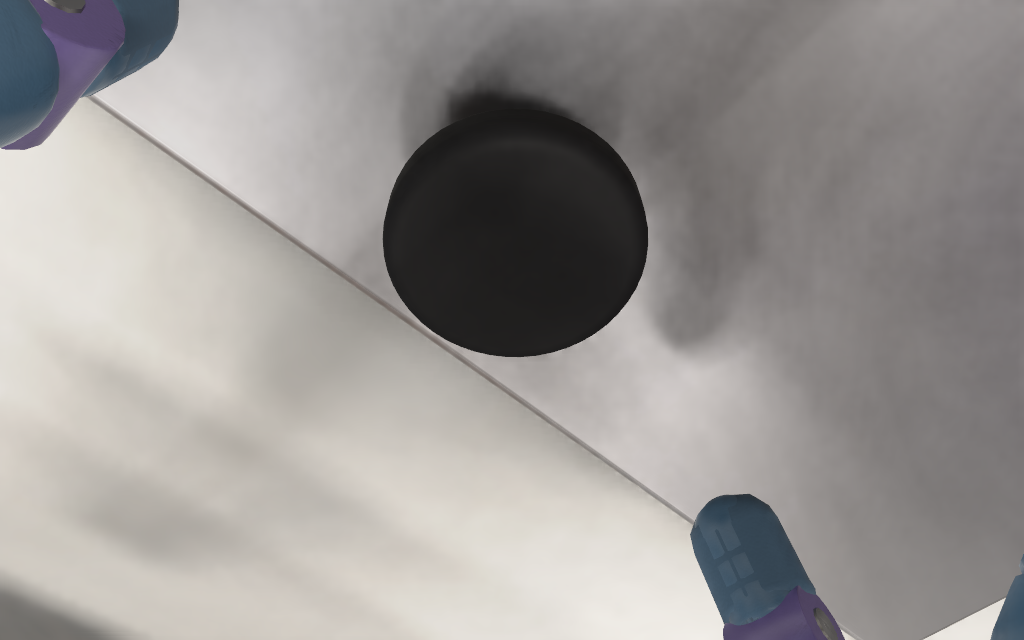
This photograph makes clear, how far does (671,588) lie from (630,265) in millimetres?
165

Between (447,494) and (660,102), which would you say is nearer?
(660,102)

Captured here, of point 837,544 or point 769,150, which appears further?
point 837,544

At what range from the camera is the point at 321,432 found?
258 millimetres

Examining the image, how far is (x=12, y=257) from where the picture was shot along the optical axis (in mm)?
223

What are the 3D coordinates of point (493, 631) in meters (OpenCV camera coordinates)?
(-0.007, 0.115, 0.314)

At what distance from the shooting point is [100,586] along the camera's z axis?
0.300m

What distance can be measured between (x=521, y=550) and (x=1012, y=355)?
16.0 centimetres

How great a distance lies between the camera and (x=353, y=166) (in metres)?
0.200

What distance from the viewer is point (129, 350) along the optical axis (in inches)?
9.47

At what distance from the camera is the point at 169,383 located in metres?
0.247

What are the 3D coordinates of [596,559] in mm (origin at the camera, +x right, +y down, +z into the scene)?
(29, 82, 291)

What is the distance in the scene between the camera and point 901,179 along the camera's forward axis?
20.1 cm

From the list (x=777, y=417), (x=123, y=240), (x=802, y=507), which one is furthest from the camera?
(x=802, y=507)

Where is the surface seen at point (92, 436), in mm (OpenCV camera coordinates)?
(-128, 36, 259)

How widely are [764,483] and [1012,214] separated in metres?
0.102

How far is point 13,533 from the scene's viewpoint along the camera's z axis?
28.4cm

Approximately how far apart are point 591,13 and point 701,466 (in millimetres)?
138

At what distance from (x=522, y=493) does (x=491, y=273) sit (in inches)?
4.53

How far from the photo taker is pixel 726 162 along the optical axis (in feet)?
0.653

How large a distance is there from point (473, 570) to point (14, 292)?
0.547 ft

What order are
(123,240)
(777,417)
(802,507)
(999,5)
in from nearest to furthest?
(999,5) → (123,240) → (777,417) → (802,507)
